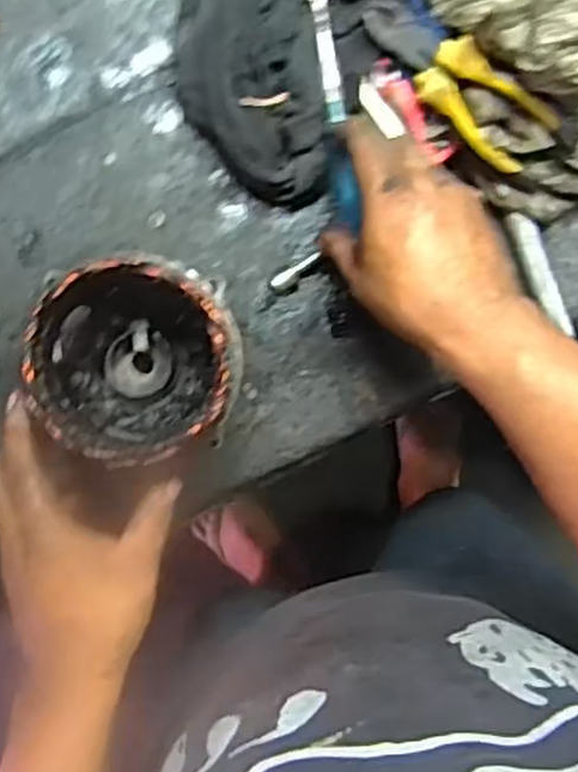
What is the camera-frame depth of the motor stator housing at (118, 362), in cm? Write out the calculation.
Edge pixels: (20, 363), (242, 363)
True size parallel to the image plane ≈ 14.4 cm
Apparent size = 242 − 20 = 222 px
Focal length ≈ 830 px
Depth = focal length × true size / apparent size = 830 × 14.4 / 222 = 53.8 cm
